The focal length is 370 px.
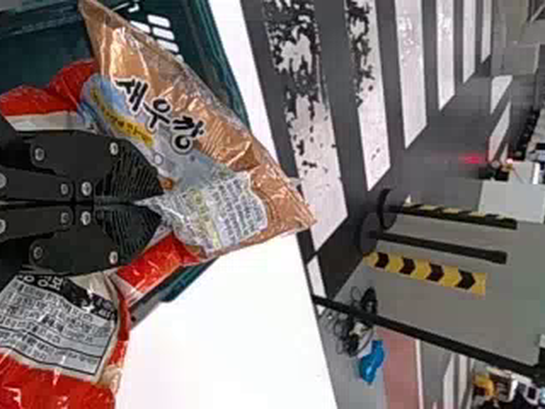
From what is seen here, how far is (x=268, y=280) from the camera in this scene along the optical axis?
61.3 cm

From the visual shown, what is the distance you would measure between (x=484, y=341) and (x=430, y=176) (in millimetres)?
1784

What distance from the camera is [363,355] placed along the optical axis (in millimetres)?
2876

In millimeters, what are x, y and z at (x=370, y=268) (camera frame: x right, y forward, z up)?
(740, 2791, -483)

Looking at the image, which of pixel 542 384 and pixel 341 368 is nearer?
pixel 542 384

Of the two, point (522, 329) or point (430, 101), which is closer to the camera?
point (522, 329)

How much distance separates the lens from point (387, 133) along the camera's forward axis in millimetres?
2771

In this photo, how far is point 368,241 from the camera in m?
2.671

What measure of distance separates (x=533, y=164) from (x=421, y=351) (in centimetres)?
368.7

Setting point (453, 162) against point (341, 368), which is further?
point (453, 162)

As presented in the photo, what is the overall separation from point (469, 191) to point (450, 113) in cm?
178.2

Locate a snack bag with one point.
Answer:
(198, 161)

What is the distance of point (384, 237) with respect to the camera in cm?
257.7

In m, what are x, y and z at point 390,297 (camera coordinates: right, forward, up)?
(0.897, 2.796, -0.705)

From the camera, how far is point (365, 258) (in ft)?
9.018

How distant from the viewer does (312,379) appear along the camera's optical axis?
0.777 metres

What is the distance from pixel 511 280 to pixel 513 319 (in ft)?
0.780

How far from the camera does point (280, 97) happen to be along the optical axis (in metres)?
1.696
